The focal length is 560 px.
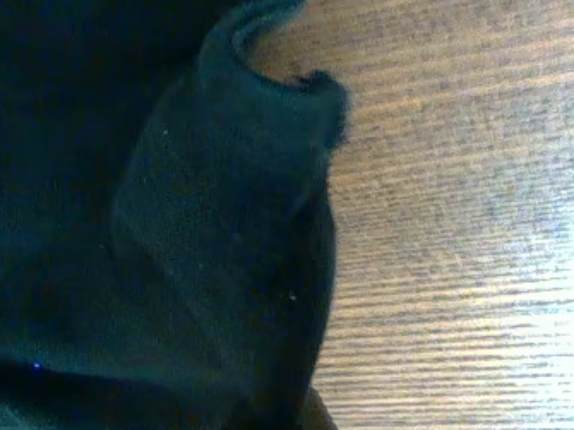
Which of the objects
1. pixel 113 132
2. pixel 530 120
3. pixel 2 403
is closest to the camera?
pixel 530 120

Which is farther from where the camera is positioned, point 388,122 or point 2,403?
point 2,403

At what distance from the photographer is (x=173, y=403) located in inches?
5.67

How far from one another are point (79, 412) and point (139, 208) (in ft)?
0.213

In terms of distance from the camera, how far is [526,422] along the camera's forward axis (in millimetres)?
122

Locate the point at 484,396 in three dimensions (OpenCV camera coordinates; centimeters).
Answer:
(4.3, 4.0, 12.3)

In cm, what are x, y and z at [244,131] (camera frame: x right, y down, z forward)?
(-0.9, -1.7, 11.2)

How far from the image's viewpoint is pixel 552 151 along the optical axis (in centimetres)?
10.3

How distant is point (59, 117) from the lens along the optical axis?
0.125 m

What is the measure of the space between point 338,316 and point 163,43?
69 mm

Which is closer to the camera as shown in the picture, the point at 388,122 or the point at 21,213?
the point at 388,122

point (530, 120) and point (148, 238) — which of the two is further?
point (148, 238)

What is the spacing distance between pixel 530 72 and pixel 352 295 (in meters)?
0.057

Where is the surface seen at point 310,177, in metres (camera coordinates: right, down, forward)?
(0.005, -0.008, 0.115)

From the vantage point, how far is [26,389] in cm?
15.5

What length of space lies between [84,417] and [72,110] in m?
0.084

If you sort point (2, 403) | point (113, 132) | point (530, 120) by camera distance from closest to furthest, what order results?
1. point (530, 120)
2. point (113, 132)
3. point (2, 403)

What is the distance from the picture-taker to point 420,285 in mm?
118

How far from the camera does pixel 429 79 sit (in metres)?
0.104

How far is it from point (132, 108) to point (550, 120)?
84 millimetres

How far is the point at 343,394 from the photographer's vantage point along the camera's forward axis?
131 millimetres

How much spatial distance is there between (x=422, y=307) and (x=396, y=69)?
0.164 ft

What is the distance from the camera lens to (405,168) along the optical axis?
0.361ft
